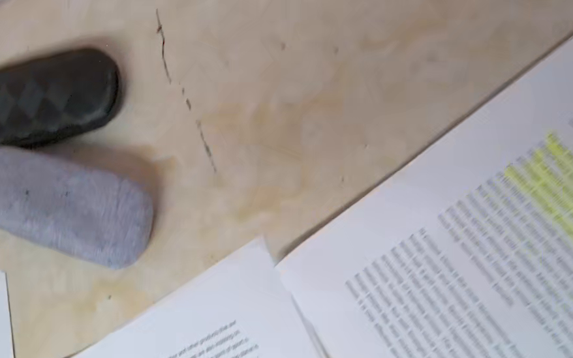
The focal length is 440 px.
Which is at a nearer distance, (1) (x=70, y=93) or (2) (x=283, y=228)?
(2) (x=283, y=228)

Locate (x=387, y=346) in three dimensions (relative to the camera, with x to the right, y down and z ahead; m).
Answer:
(0.058, 0.092, 0.259)

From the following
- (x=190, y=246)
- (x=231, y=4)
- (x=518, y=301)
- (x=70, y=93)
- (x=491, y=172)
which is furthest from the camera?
(x=231, y=4)

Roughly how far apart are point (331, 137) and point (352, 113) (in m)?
0.020

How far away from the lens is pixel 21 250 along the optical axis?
1.107 feet

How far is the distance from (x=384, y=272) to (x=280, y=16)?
7.46 inches

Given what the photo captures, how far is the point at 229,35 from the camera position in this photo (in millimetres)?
348

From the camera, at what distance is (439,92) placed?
0.298m

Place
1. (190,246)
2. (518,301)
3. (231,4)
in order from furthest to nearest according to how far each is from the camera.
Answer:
1. (231,4)
2. (190,246)
3. (518,301)

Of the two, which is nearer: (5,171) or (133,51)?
(5,171)

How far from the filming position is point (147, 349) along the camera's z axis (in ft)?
0.946

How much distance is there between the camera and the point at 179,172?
0.323 m

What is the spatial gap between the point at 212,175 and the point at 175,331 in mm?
107

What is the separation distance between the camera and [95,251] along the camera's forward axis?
287mm

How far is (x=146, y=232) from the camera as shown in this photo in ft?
0.968

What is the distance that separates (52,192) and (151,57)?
131mm

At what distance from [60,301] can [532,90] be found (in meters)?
0.345

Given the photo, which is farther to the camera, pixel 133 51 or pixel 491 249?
pixel 133 51

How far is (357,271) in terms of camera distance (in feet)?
0.901

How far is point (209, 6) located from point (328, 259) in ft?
0.690

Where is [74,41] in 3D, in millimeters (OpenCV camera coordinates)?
(-191, -115, 387)

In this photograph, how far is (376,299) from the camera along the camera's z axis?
10.53 inches

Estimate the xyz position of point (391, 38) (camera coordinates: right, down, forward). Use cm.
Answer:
(6.6, -8.4, 31.6)
